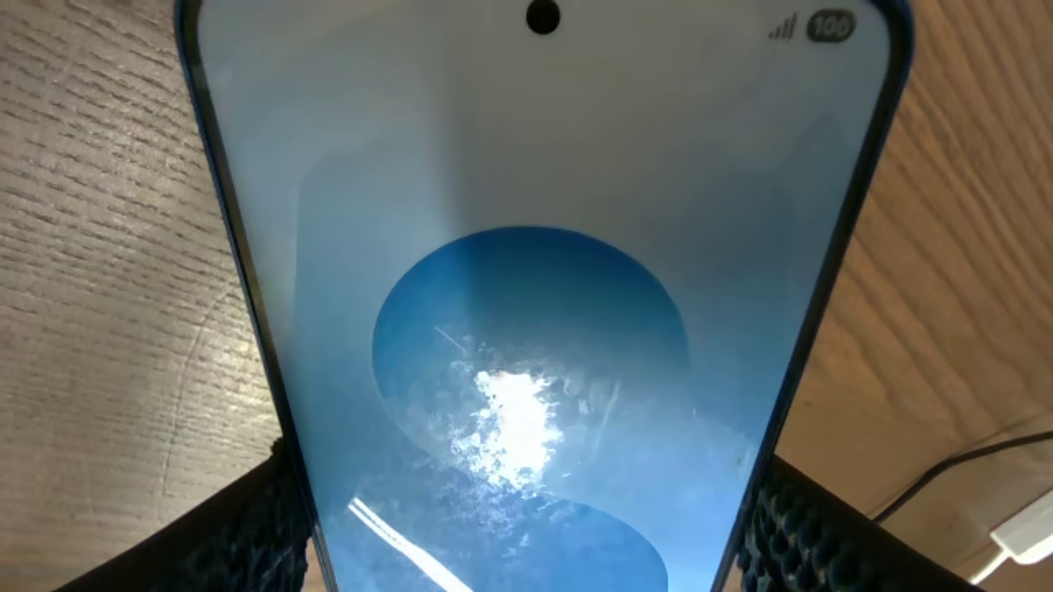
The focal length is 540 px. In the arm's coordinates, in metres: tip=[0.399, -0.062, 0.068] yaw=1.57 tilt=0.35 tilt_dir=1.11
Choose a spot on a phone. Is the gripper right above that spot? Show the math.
Phone: pixel (543, 183)
Where the gripper would land: (524, 485)
Offset right in the picture: about 0.002 m
Offset up in the picture: about 0.058 m
Picture right, in the arm's axes = (cos(yaw), sin(yaw)) = (cos(1.57), sin(1.57)) = (0.001, 1.000)
Picture up, in the arm's axes = (-sin(yaw), cos(yaw)) = (-1.000, 0.001)
Move = offset right * picture right + offset up * picture up = 0.002 * (0.001, 1.000) + 0.058 * (-1.000, 0.001) = (-0.058, 0.002) m
Goal = tip + move = (0.399, -0.062) + (-0.058, 0.002) = (0.341, -0.060) m
Distance to move = sqrt((-0.058)^2 + 0.002^2) = 0.058 m
Lined up (within 0.02 m)? 0.058 >= 0.02, so no
